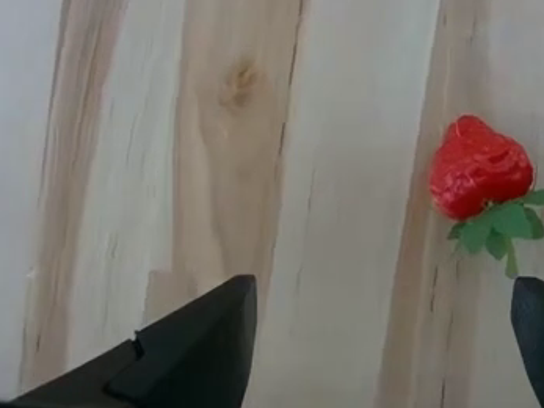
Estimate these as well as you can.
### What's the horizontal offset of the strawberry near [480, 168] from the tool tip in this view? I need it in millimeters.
Best guess: 32 mm to the right.

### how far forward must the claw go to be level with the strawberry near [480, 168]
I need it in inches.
2.0 in ahead.

